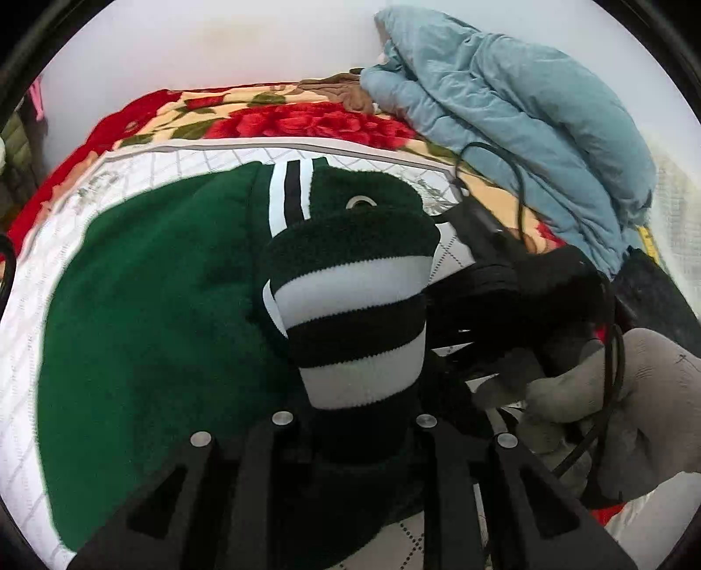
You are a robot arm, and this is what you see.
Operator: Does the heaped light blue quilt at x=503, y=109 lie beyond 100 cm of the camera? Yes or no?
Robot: No
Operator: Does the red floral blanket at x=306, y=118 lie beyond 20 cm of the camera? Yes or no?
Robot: Yes
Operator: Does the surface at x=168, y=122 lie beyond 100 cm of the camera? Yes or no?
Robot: No
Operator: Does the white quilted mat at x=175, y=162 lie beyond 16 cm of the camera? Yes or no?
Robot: Yes
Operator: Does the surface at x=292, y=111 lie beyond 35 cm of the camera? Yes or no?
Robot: Yes
